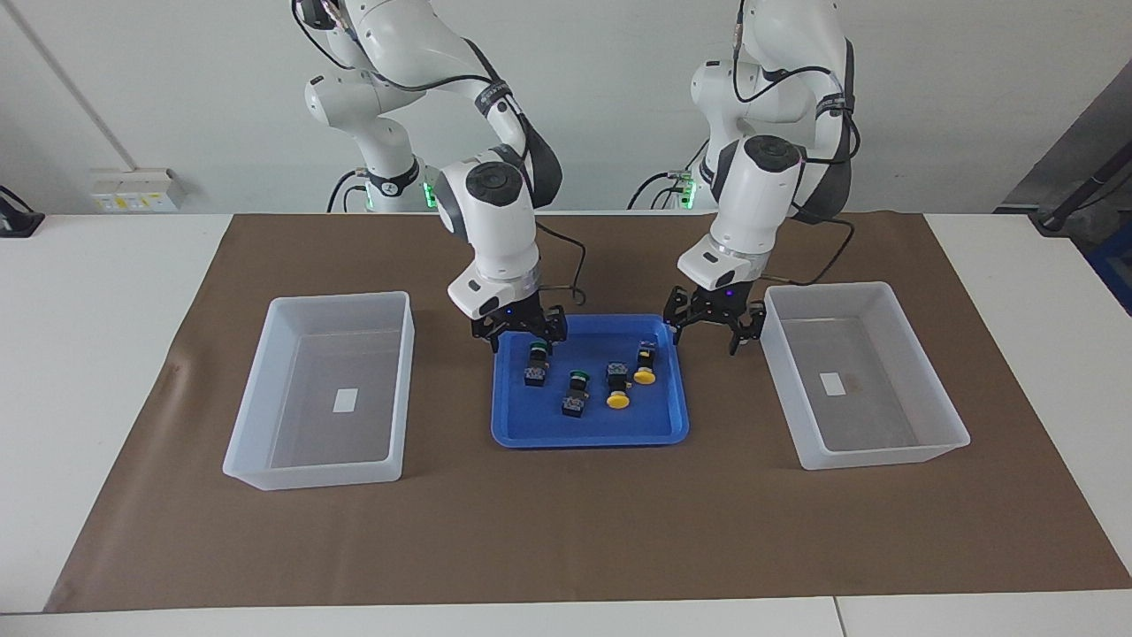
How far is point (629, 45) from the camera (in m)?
1.57
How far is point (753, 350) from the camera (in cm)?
103.8
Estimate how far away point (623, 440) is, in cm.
90.6
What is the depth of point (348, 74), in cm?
106.7
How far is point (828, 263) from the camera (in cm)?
118.5
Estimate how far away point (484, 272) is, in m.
0.73
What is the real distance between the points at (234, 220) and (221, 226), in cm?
2.9
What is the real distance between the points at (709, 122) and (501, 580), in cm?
100.2
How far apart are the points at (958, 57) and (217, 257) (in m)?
2.10
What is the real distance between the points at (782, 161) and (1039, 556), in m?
0.76
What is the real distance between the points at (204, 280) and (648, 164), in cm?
140.4
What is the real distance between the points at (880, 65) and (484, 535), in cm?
176.3
